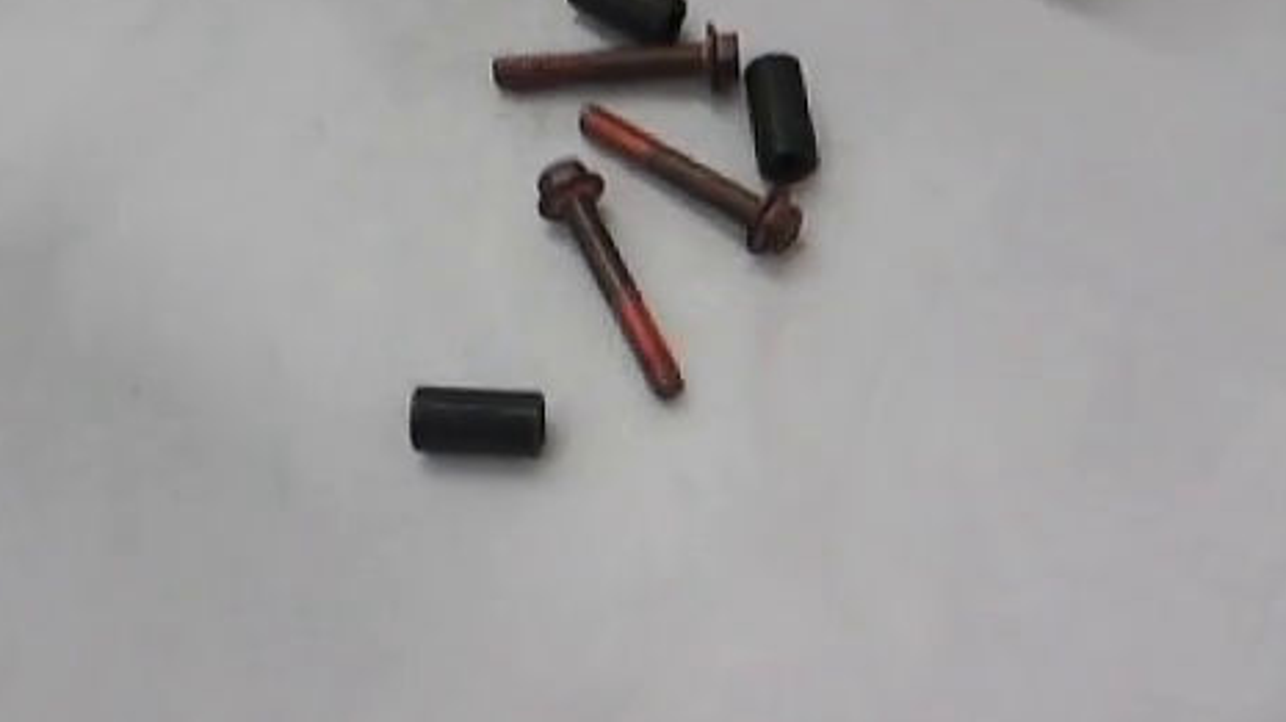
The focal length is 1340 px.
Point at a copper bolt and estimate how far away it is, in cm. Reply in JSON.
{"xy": [709, 56], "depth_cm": 40.0}
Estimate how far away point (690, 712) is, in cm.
34.2
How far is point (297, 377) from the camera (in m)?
0.38
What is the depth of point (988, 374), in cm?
37.8
